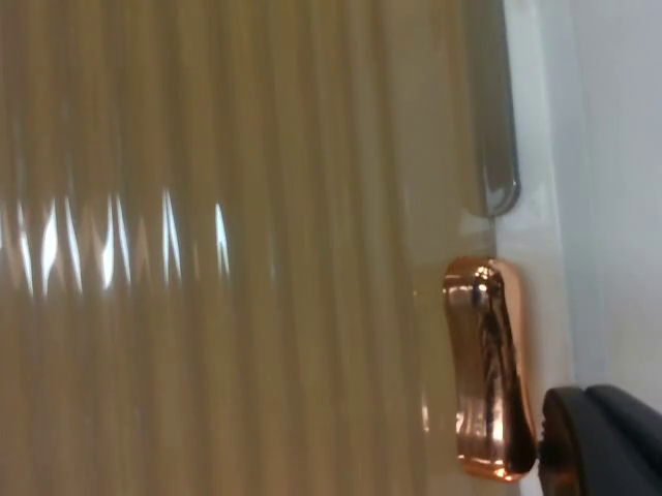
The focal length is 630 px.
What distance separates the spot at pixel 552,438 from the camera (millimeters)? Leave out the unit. 114
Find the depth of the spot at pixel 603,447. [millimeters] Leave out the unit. 92
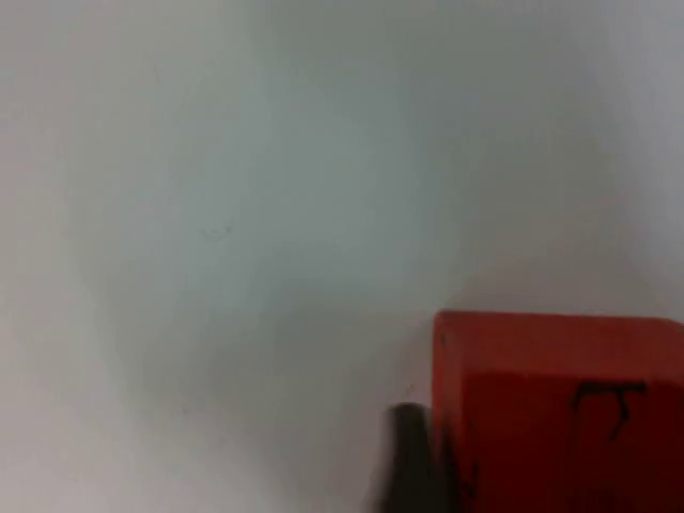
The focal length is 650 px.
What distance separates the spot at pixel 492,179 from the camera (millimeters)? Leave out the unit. 140
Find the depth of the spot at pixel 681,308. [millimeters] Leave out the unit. 141
